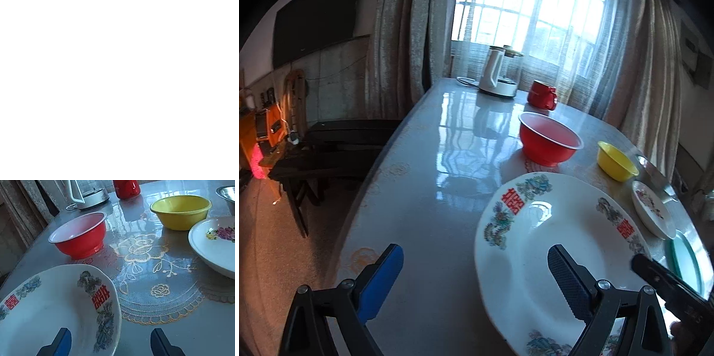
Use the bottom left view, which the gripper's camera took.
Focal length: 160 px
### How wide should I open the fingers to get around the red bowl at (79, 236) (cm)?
9.0 cm.

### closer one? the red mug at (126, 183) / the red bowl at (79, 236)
The red bowl.

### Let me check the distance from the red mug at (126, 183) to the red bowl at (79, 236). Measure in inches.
14.5 in.

